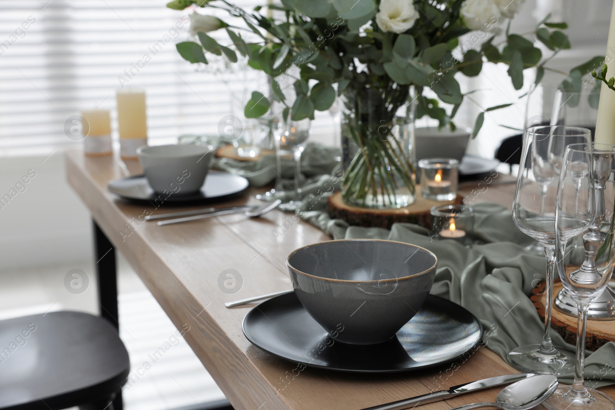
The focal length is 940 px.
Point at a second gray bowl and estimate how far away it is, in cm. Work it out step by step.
Location: (362, 286)
Endpoints: (293, 286), (430, 286)
Apparent span = 430 − 293 = 137 px
Physical span ≈ 13.7 cm
Distance = focal length × physical span ÷ apparent span = 940 × 13.7 ÷ 137 = 94.0 cm
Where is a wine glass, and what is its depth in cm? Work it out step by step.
Location: (542, 228)
Endpoints: (540, 372), (546, 125)
Apparent span = √((546 − 540)² + (372 − 125)²) = 247 px
Physical span ≈ 25.3 cm
Distance = focal length × physical span ÷ apparent span = 940 × 25.3 ÷ 247 = 96.3 cm
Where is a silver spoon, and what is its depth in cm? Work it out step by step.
Location: (226, 213)
Endpoints: (157, 224), (281, 201)
Apparent span = √((281 − 157)² + (224 − 201)²) = 126 px
Physical span ≈ 20.4 cm
Distance = focal length × physical span ÷ apparent span = 940 × 20.4 ÷ 126 = 152.2 cm
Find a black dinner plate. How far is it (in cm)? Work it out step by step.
Location: (389, 356)
Endpoints: (245, 334), (479, 339)
Apparent span = √((479 − 245)² + (339 − 334)²) = 234 px
Physical span ≈ 24.0 cm
Distance = focal length × physical span ÷ apparent span = 940 × 24.0 ÷ 234 = 96.4 cm
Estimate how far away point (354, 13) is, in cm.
118.5
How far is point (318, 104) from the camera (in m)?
1.314
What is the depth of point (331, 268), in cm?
102.1
